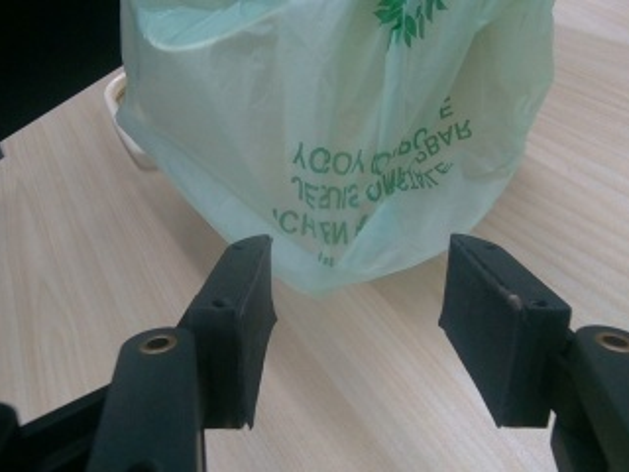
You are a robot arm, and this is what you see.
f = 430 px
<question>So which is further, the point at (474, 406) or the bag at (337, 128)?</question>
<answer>the point at (474, 406)</answer>
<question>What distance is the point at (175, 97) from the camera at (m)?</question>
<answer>0.160 metres</answer>
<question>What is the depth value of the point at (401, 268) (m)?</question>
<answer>0.150 metres</answer>
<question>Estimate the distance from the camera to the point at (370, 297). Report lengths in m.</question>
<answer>0.229 metres</answer>
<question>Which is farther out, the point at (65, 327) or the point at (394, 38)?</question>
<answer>the point at (65, 327)</answer>
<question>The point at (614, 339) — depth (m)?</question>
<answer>0.067 metres</answer>
